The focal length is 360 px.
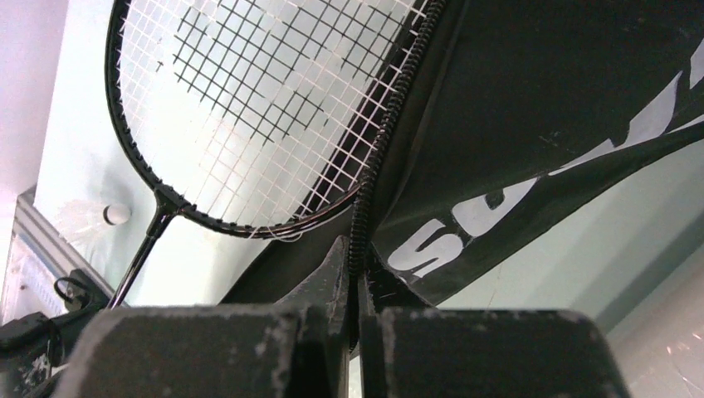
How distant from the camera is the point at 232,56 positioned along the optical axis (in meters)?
0.368

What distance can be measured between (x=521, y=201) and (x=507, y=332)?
24.6 cm

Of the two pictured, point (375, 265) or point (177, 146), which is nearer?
point (375, 265)

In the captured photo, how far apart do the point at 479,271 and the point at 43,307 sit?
27.79 inches

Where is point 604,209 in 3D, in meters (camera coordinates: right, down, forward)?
(0.161, 0.006, 0.228)

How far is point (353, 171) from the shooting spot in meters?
0.306

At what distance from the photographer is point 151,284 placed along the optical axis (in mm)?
455

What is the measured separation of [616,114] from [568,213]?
69mm

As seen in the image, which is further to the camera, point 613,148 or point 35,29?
point 35,29

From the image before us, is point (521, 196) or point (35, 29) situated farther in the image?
point (35, 29)

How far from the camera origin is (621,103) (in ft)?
0.733

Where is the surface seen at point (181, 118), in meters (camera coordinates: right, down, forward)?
(-0.200, -0.094, 0.409)

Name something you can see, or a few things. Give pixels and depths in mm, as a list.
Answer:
- small white shuttlecock [86,216]: 454 mm

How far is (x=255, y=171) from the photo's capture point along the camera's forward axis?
0.363m

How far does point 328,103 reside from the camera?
318mm

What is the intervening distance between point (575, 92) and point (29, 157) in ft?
2.591

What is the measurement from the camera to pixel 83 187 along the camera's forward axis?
51.5 centimetres

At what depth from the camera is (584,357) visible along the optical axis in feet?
0.100
